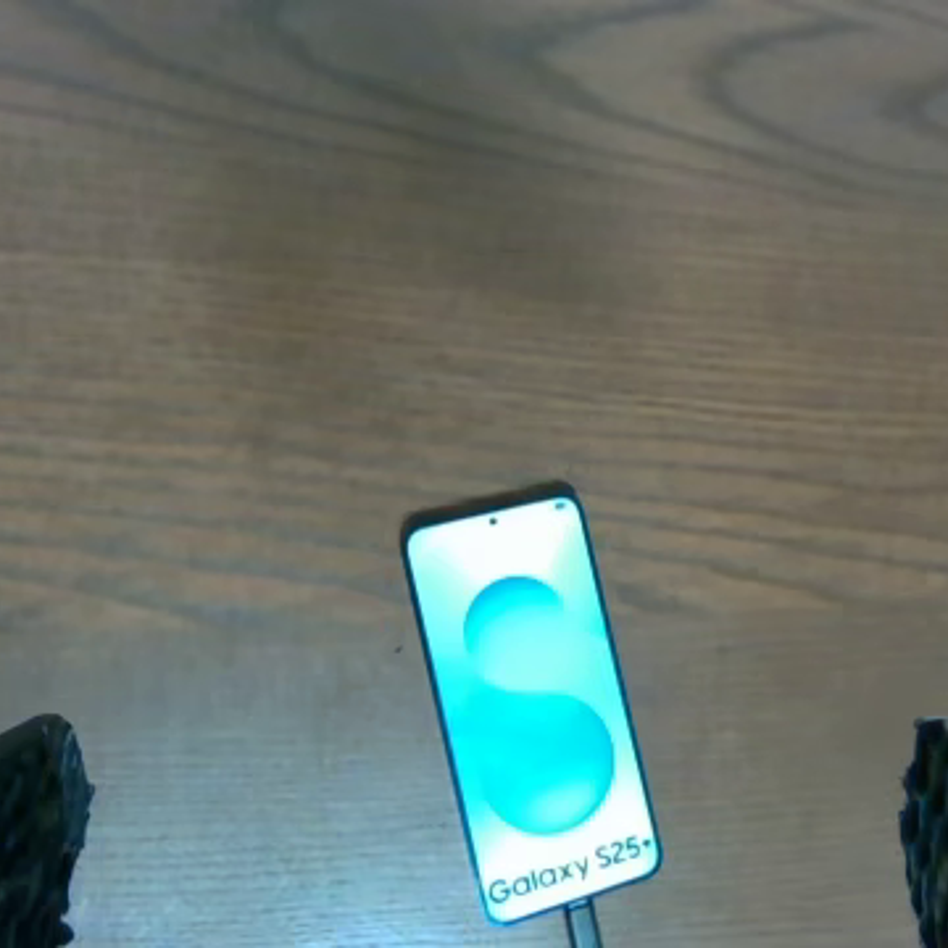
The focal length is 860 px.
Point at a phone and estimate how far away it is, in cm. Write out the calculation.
Position in the image: (501, 570)
Edge pixels: (441, 722), (619, 682)
Size in pixels = sqrt((619 - 441)^2 + (722 - 682)^2) = 182 px
True size ≈ 7.2 cm
Distance from the camera = focal length * true size / size in pixels = 860 * 7.2 / 182 = 34.0 cm
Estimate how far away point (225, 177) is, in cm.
34.0
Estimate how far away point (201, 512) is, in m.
0.323
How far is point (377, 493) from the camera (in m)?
0.340
